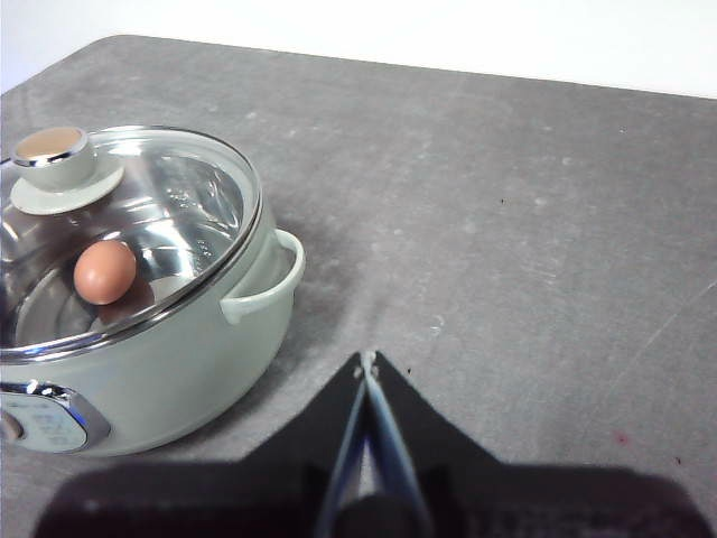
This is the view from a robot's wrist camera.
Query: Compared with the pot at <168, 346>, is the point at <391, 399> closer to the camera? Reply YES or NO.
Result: YES
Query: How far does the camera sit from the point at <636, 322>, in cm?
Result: Approx. 42.5 centimetres
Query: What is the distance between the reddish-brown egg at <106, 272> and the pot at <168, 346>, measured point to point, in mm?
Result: Approx. 126 millimetres
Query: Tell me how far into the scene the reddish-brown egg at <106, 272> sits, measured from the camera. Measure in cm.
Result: Approx. 38.7 centimetres
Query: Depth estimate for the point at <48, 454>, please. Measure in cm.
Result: Approx. 37.8 centimetres
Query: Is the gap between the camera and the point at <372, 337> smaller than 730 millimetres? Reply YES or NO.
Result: YES
